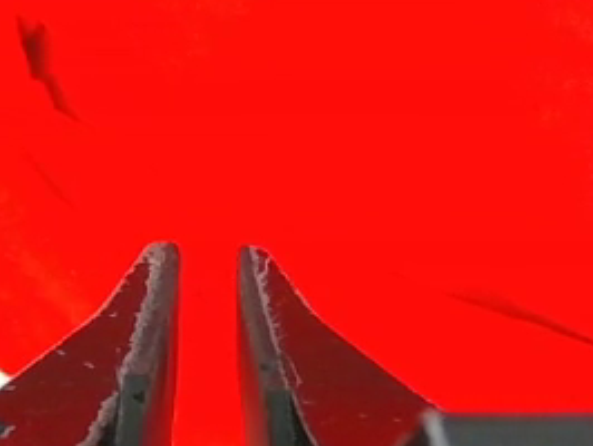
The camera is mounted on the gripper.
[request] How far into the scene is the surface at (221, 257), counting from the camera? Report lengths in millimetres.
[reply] That's 266 millimetres.
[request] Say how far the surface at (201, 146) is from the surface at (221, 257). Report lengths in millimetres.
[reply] I get 35 millimetres.
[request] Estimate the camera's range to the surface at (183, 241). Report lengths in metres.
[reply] Looks like 0.267 metres.
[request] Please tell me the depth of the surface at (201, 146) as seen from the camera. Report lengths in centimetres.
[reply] I'd say 27.0 centimetres.
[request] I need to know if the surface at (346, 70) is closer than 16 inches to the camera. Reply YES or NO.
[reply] YES
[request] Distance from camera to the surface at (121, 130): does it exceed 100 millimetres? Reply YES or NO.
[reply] YES
